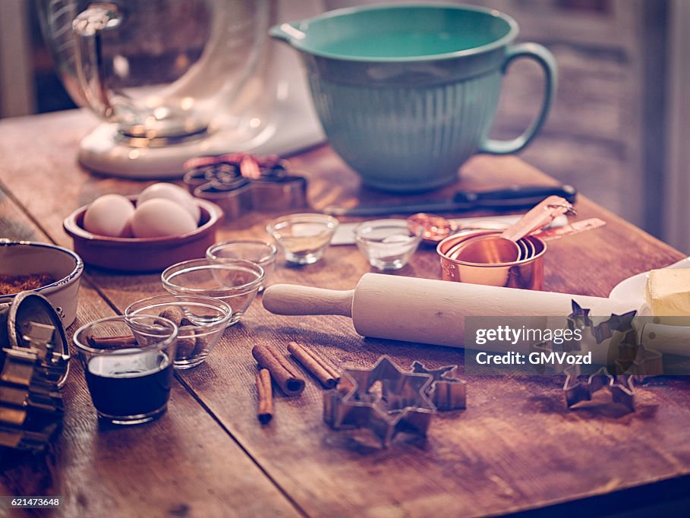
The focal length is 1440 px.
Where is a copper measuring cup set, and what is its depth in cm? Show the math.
Pixel: (502, 251)
Edges: (442, 276), (600, 221)
Size in the image = √((600 - 442)² + (276 - 221)²) = 167 px
Actual size ≈ 13.7 cm
Distance = focal length × actual size / size in the image = 1440 × 13.7 / 167 = 118.1 cm
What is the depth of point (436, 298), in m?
1.100
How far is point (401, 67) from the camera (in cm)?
134.9
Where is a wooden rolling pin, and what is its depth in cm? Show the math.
Pixel: (423, 307)
Edges: (262, 301), (635, 307)
Size in the image = √((635 - 262)² + (307 - 301)²) = 373 px
Actual size ≈ 28.6 cm
Distance = focal length × actual size / size in the image = 1440 × 28.6 / 373 = 110.4 cm
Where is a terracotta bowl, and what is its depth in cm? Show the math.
Pixel: (143, 247)
Edges: (74, 248), (215, 237)
Size in the image = √((215 - 74)² + (248 - 237)²) = 141 px
Actual size ≈ 12.3 cm
Distance = focal length × actual size / size in the image = 1440 × 12.3 / 141 = 125.6 cm
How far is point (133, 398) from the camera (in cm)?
100.8
